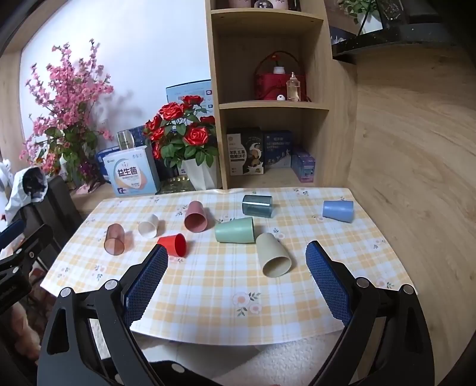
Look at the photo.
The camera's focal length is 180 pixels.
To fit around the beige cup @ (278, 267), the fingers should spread seven centimetres.
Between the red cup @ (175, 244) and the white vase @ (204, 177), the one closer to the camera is the red cup.
